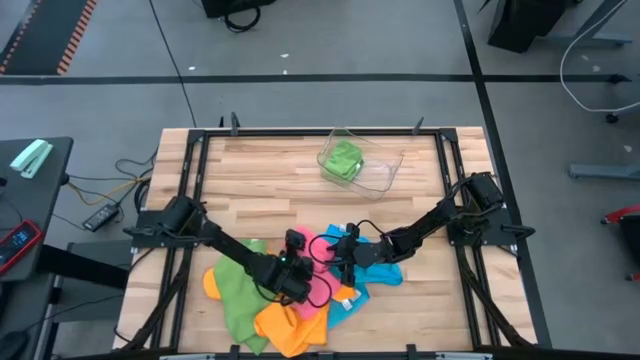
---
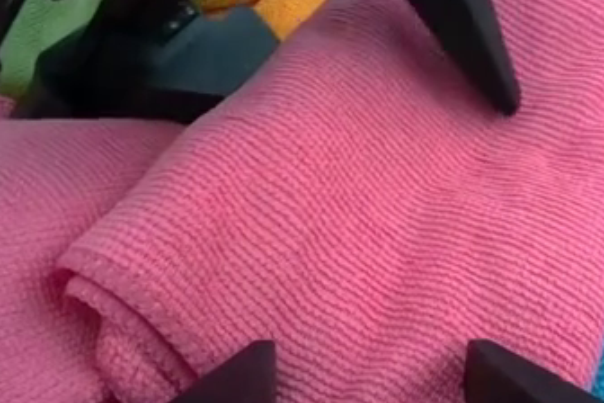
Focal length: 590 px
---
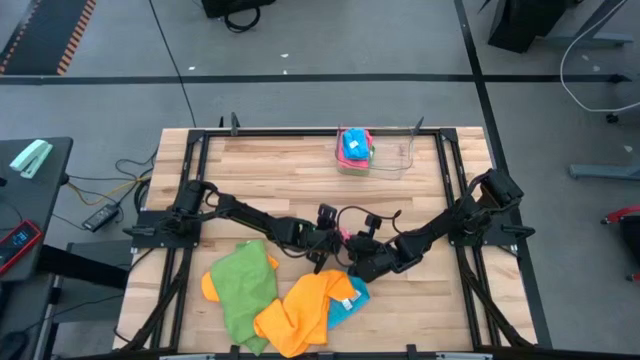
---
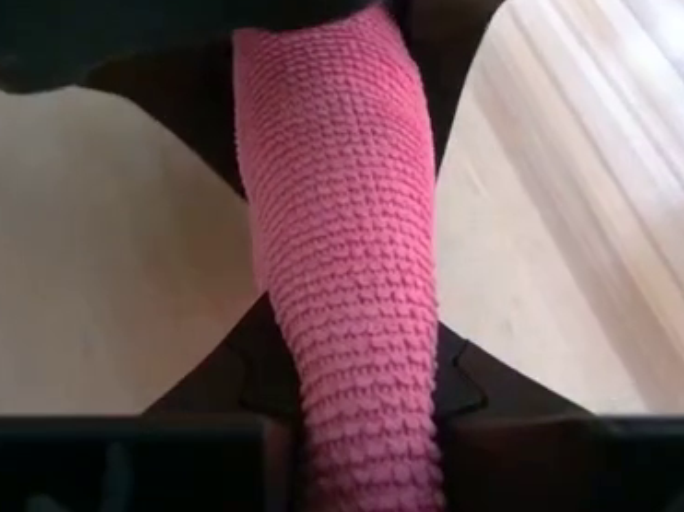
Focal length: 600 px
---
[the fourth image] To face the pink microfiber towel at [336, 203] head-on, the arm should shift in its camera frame up.
